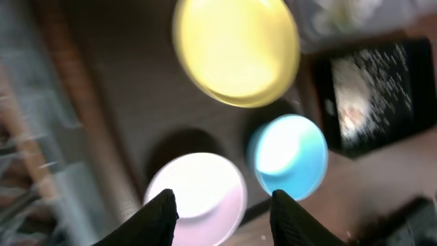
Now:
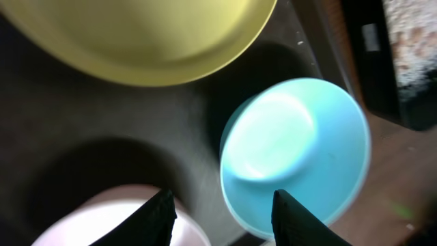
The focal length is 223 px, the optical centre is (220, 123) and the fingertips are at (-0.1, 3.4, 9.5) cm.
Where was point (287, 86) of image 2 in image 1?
[291, 118]
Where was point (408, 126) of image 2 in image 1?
[346, 155]
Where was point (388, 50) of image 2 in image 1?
[337, 114]
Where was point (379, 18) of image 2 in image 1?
[333, 97]
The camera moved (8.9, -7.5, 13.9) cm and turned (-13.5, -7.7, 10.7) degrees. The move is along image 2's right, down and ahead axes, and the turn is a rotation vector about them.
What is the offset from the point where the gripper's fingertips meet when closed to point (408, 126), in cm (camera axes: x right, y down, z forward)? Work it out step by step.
In image 1: (346, 155)
Lens distortion: small
With the camera's turn undone = (346, 155) rotated by (13.5, 7.7, -10.7) degrees = (389, 74)
Shift in y = 74 - 126 = -52 px
Pixels from centre = 74 - 123 = -49 px
Depth = (focal length · move down - pixels from centre · move ahead) / shift = (223 · (-7.5) - (-49) · 13.9) / (-52) = (-1672.5 - (-681.1)) / (-52) = -991.4 / (-52) = 19.1 cm
Right of the camera ≈ 16.4 cm
Down from the camera ≈ 0.3 cm
Offset = (right, down, depth) - fingertips = (16.4, 0.3, 19.1) - (-0.1, 3.4, 9.5) = (16.5, -3.1, 9.6) cm
If I closed now, would that point be between the fingertips? no
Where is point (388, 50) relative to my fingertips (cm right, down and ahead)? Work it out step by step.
In image 1: (337, 114)
Lens distortion: small
With the camera's turn undone = (337, 114) rotated by (13.5, 7.7, -10.7) degrees = (376, 29)
Shift in y = 29 - 50 = -21 px
Pixels from centre = 29 - 123 = -94 px
Depth = (focal length · move down - pixels from centre · move ahead) / shift = (223 · (-7.5) - (-94) · 13.9) / (-21) = (-1672.5 - (-1306.6)) / (-21) = -365.9 / (-21) = 17.4 cm
Right of the camera ≈ 13.3 cm
Down from the camera ≈ -5.7 cm
Offset = (right, down, depth) - fingertips = (13.3, -5.7, 17.4) - (-0.1, 3.4, 9.5) = (13.4, -9.1, 7.9) cm
If I closed now, would that point be between the fingertips? no
